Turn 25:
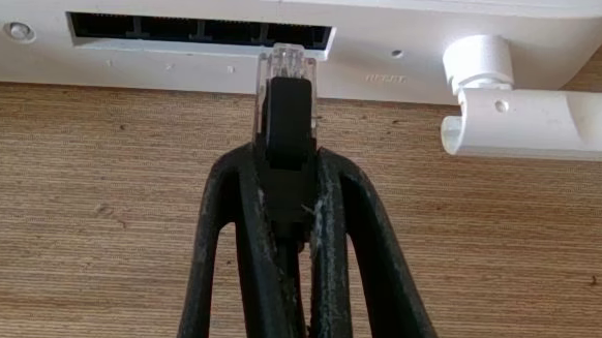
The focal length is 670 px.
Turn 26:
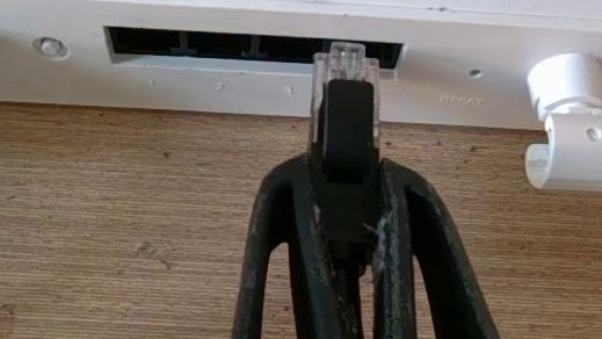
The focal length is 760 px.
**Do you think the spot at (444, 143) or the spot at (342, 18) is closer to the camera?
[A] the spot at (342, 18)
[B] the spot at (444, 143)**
A

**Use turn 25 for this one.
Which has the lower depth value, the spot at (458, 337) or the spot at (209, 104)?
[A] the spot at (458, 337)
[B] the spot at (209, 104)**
A

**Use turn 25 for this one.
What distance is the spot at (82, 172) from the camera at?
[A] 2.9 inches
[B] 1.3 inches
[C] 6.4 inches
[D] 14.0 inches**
C

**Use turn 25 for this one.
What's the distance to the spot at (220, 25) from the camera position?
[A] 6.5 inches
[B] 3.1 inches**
A

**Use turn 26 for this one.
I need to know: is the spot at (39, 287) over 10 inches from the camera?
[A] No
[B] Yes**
A

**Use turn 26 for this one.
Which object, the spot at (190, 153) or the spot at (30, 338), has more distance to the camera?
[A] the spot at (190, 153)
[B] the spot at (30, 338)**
A

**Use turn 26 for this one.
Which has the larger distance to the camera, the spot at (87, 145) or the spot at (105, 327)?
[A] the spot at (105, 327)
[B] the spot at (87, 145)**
B

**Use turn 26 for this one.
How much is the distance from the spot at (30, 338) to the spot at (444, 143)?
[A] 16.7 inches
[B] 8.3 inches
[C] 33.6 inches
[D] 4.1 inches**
D

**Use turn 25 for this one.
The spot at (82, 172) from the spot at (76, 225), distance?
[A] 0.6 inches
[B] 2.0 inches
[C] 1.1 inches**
A

